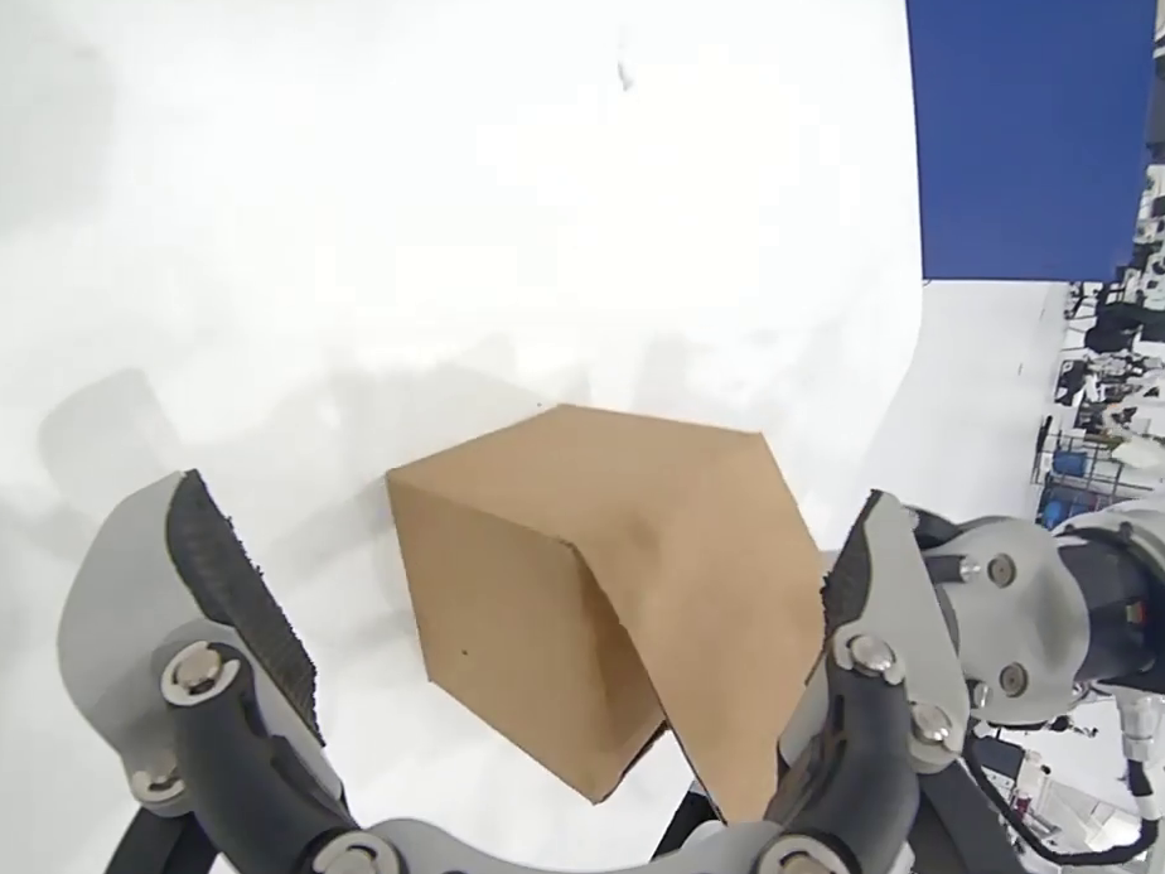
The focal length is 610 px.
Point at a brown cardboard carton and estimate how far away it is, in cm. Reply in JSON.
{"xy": [612, 576], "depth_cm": 13.3}
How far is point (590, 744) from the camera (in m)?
0.153
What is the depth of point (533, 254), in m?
0.204
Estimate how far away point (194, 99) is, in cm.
12.5
